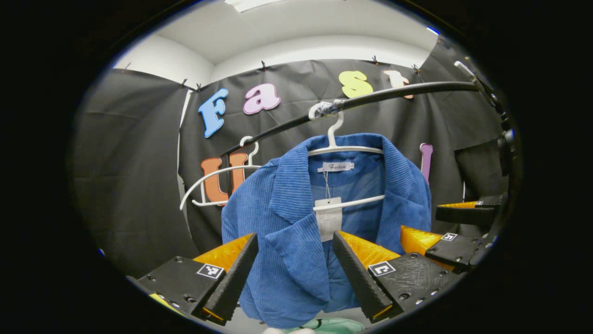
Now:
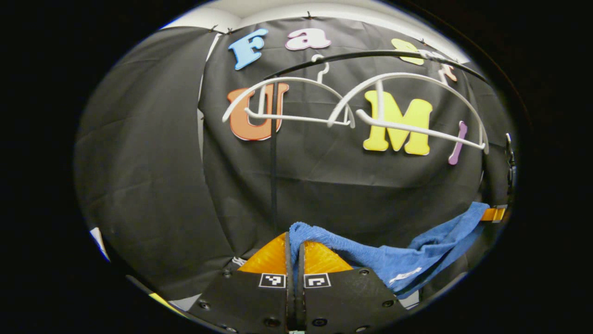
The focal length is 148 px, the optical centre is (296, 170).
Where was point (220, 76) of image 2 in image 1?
[193, 144]
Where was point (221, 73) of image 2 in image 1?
[194, 140]
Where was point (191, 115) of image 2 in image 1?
[172, 181]
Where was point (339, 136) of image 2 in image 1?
hidden
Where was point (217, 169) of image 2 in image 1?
[200, 227]
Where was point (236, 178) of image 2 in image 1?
[215, 235]
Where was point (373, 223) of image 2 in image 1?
hidden
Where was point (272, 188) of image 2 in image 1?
hidden
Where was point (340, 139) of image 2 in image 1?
hidden
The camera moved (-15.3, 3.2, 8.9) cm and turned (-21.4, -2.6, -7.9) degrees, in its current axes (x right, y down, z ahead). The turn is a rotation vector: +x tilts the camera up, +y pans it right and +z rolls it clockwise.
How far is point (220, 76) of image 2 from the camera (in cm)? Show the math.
Match in image 1: (193, 144)
Lens distortion: too large to triangulate
Estimated depth ≈ 52.1 cm
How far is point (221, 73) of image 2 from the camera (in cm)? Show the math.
Match in image 1: (194, 140)
Lens distortion: too large to triangulate
Estimated depth ≈ 51.4 cm
